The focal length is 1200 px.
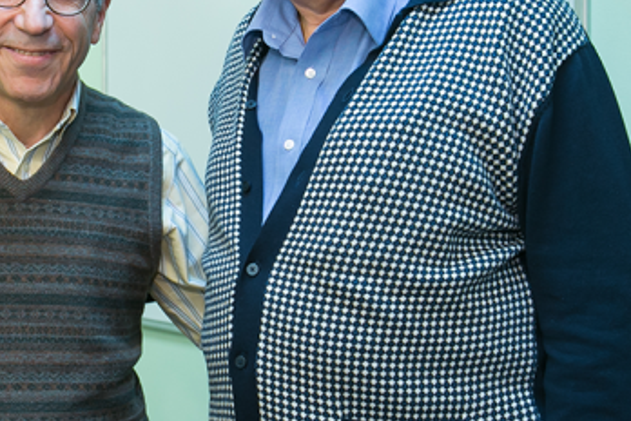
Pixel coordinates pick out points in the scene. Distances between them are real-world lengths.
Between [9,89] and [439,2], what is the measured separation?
0.55 meters

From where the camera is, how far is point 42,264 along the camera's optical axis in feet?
4.81

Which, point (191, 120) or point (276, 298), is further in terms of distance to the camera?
point (191, 120)

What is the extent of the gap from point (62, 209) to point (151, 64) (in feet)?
5.94

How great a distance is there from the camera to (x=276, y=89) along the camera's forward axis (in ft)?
4.60

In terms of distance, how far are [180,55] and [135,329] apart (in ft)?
5.46

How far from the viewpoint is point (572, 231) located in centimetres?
119

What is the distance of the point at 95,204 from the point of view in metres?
1.52

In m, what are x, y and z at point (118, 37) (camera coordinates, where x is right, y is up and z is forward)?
(-0.56, 0.49, 3.38)

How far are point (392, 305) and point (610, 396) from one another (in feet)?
0.73

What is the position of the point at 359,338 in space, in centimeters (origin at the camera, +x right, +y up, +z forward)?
(4, -13, 121)

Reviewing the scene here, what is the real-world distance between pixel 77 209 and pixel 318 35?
0.40 metres

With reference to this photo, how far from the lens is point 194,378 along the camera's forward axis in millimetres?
3154

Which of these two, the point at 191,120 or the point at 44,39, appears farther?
the point at 191,120

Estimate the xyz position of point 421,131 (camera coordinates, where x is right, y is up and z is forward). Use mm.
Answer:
(104, 78, 1207)

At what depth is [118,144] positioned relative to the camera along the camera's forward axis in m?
1.58

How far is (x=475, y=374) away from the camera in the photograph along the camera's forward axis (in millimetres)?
1219

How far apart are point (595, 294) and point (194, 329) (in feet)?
2.25

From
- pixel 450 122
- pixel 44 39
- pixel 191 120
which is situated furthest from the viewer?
pixel 191 120

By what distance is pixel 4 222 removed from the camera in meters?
1.46

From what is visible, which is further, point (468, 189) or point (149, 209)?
point (149, 209)

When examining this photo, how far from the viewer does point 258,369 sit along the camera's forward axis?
4.17ft

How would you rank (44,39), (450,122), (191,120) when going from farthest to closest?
(191,120)
(44,39)
(450,122)
